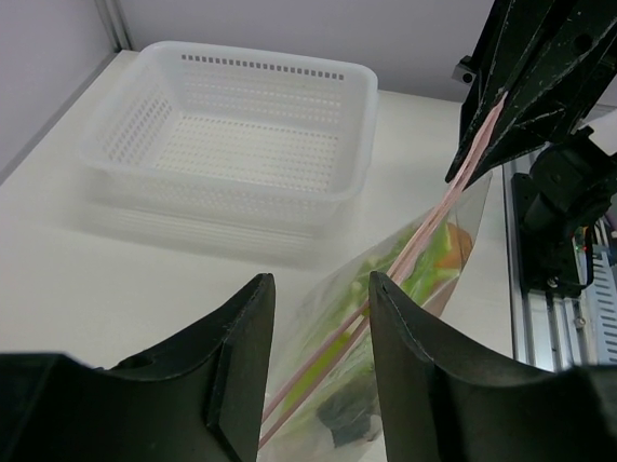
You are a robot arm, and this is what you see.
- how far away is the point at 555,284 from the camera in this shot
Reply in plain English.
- The point at 555,284 sits about 19.9 in away.
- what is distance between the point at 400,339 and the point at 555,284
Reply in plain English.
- The distance is about 19.9 in.
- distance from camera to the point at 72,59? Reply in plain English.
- The point at 72,59 sits about 29.1 in away.
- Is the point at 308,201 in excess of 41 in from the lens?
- no
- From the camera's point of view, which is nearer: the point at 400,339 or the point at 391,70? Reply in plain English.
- It looks like the point at 400,339 is nearer.
